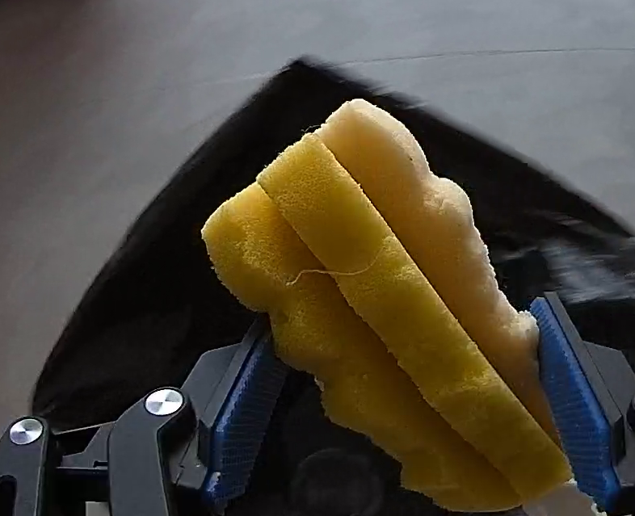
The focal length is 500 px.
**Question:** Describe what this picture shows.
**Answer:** A gripper with blue-padded fingers holds yellow and cream spongy pieces over black plastic sheeting on a grey surface.

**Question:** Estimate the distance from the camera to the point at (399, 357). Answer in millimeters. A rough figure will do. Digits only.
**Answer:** 98

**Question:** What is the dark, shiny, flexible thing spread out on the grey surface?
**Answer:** Black plastic, probably a trash bag

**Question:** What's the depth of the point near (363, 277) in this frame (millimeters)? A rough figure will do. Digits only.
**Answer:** 96

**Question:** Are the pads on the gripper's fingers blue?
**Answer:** Yes, they're blue.

